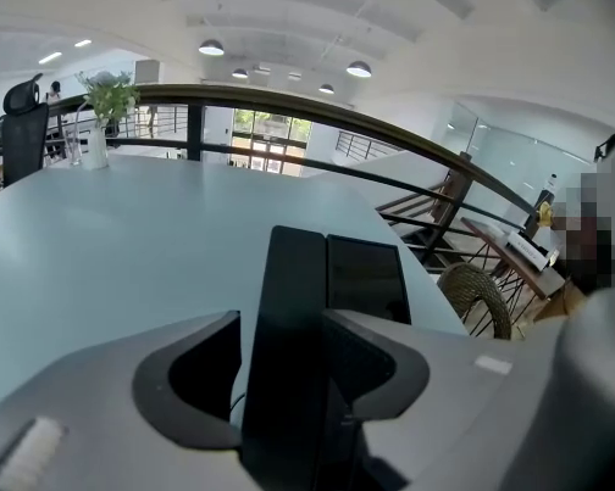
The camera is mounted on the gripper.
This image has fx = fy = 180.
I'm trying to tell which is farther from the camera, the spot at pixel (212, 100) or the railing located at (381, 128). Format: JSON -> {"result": "railing located at (381, 128)"}
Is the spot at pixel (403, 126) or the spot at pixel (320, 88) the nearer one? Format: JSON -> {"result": "spot at pixel (403, 126)"}
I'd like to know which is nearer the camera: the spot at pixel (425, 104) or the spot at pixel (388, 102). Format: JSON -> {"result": "spot at pixel (425, 104)"}
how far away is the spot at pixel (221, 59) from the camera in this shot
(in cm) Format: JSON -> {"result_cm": 371}
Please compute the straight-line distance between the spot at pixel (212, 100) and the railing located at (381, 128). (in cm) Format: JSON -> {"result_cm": 65}
